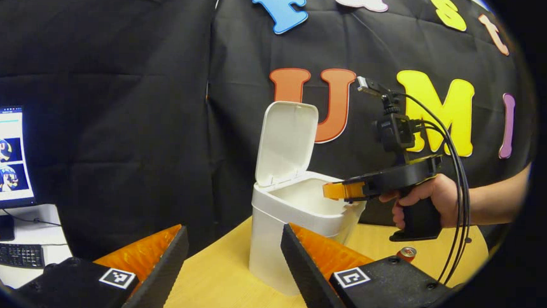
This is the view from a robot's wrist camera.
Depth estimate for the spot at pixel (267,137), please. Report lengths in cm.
36.8 cm.
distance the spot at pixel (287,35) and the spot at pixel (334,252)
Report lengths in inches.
32.2 in.
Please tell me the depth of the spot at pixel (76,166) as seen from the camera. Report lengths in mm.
428 mm.
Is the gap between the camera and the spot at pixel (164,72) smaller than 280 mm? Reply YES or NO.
NO.
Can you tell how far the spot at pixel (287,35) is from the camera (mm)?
673 mm.
